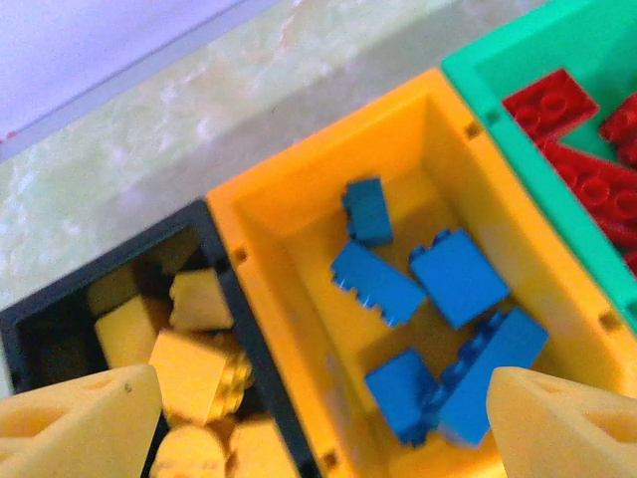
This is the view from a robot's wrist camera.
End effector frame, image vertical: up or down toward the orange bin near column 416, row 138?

up

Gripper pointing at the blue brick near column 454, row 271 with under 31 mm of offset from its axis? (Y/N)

N.

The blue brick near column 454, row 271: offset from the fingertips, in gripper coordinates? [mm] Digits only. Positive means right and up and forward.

64, -36, 93

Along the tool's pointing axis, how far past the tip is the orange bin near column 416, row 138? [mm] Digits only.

135

